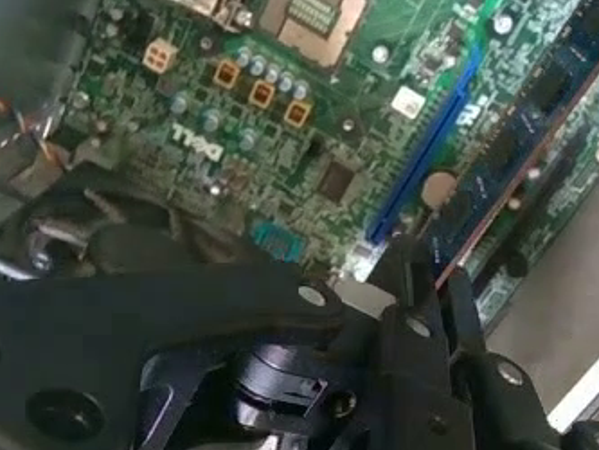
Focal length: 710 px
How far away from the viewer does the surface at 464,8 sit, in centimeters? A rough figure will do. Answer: 32 cm
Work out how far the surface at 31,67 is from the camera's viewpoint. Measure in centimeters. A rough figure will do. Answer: 34 cm
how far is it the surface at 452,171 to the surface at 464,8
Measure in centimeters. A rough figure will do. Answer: 8 cm
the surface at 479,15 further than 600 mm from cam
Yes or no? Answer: no
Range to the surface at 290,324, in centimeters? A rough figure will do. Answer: 10 cm
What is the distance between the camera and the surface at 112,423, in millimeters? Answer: 73 mm
